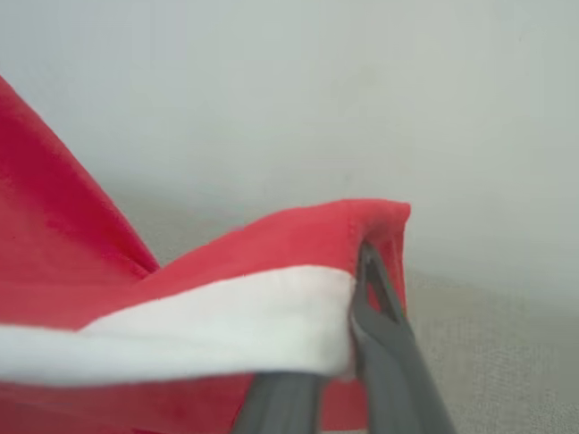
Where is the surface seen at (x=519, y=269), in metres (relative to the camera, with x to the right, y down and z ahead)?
(0.268, 0.062, 0.482)

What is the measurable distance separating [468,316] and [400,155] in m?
0.212

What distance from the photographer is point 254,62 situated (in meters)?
0.512

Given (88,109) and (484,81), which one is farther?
(88,109)

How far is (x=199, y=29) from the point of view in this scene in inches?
20.69

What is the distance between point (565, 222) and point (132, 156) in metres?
0.586

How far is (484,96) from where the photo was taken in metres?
0.410

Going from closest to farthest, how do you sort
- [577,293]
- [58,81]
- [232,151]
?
1. [577,293]
2. [232,151]
3. [58,81]

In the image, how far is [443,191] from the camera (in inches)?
18.87

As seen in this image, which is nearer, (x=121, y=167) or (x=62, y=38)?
(x=62, y=38)

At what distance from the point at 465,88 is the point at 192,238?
304mm

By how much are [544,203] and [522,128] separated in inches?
3.43

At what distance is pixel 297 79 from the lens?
1.631 ft

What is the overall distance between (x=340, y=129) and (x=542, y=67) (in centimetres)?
22.0

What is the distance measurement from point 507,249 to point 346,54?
0.934ft

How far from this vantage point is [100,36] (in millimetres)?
599

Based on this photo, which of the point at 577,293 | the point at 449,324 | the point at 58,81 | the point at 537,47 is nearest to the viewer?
the point at 449,324

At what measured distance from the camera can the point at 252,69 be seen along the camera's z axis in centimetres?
51.7

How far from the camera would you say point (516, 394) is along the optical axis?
266 millimetres

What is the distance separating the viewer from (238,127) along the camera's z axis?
56.9cm

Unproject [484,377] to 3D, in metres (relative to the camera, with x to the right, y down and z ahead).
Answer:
(0.129, 0.107, 0.278)

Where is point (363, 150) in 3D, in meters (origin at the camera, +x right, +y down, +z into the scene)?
(0.085, -0.077, 0.502)

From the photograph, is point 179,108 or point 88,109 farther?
point 88,109
